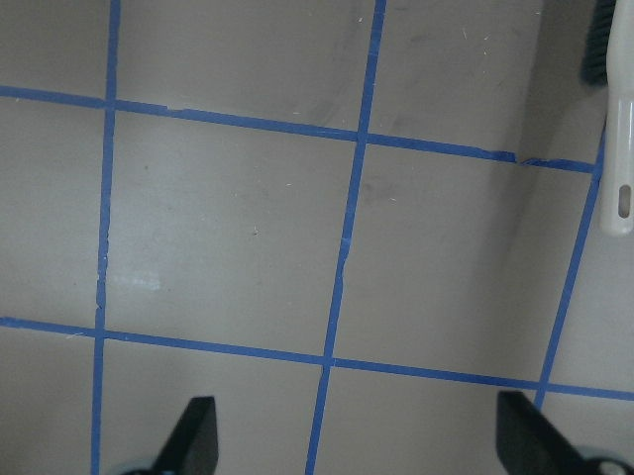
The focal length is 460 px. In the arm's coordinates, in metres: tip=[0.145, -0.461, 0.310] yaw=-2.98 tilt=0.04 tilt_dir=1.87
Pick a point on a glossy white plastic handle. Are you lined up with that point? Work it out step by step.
Glossy white plastic handle: pixel (617, 180)
Going straight down, the gripper lands at: (331, 252)
Gap right in the picture: about 0.241 m
Gap up in the picture: about 0.068 m
Picture right, in the arm's axes = (cos(yaw), sin(yaw)) = (cos(-2.98), sin(-2.98)) = (-0.987, -0.161)
Picture up, in the arm's axes = (-sin(yaw), cos(yaw)) = (0.161, -0.987)
Move = gap right * picture right + gap up * picture up = 0.241 * (-0.987, -0.161) + 0.068 * (0.161, -0.987) = (-0.227, -0.106) m
Goal = tip + move = (0.145, -0.461) + (-0.227, -0.106) = (-0.082, -0.567) m
Distance to move = sqrt((-0.227)^2 + (-0.106)^2) = 0.251 m
Lined up (within 0.02 m)? 0.251 >= 0.02, so no
